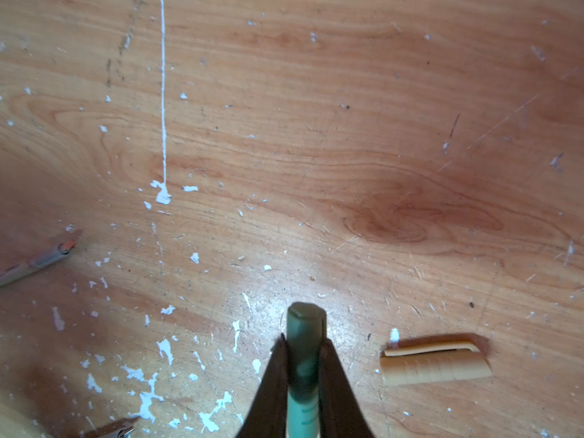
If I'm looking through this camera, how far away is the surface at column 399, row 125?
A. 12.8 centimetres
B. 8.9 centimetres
A
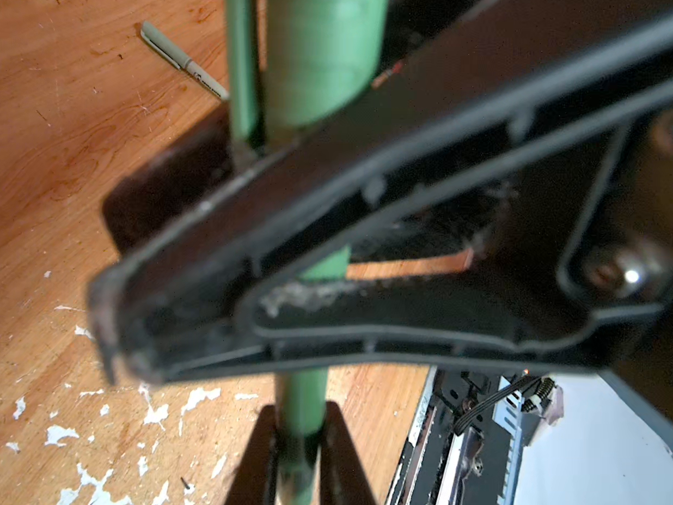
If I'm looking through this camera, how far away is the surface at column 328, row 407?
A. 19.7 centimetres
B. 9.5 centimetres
B
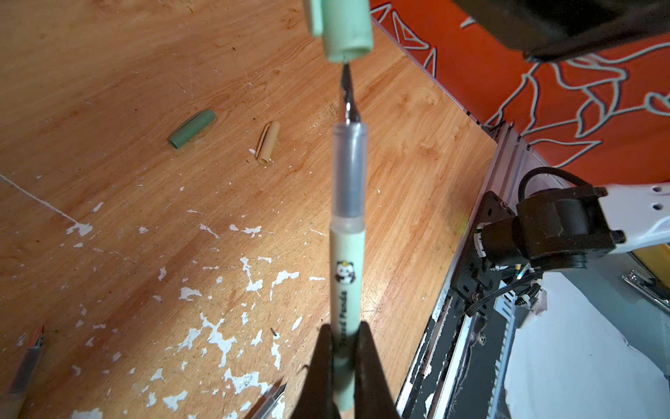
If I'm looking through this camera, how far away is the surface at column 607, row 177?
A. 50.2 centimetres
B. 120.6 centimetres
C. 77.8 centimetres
A
